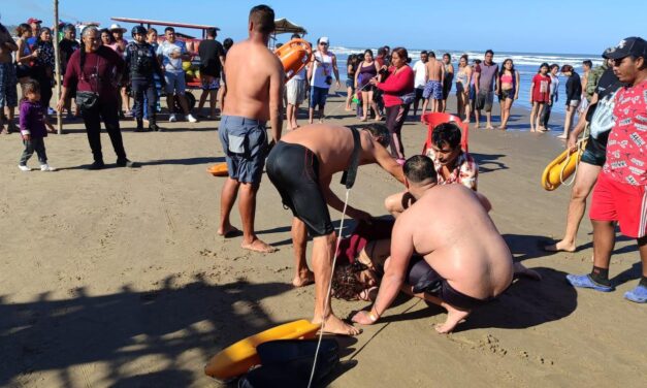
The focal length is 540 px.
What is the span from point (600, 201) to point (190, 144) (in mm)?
6746

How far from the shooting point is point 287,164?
3.42m

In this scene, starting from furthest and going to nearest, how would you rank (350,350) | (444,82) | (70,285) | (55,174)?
1. (444,82)
2. (55,174)
3. (70,285)
4. (350,350)

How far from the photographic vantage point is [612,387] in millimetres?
3047

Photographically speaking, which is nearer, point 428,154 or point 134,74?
point 428,154

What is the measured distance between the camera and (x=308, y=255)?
15.6 ft

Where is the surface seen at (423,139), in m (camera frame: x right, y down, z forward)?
(2.06, -1.12, 11.16)

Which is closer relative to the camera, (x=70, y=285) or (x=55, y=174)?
(x=70, y=285)

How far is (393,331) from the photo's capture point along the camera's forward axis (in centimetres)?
352

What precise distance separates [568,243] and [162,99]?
13355 mm

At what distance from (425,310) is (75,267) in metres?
2.71

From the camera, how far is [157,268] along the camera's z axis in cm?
432

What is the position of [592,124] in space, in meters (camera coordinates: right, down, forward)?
(2.23, -0.58, 4.48)

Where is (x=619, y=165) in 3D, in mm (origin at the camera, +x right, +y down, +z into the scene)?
(2177, -209, 3982)

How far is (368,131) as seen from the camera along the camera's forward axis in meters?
3.69

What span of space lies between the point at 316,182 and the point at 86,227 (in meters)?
2.79

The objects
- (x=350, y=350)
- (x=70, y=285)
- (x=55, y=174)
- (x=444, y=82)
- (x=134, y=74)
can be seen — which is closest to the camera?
(x=350, y=350)

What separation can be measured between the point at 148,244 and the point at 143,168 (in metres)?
2.82

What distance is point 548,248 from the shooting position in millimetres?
5098

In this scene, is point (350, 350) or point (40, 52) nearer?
point (350, 350)

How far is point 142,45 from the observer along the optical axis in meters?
9.80

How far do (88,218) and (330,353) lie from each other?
3.38m

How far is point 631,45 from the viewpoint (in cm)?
383
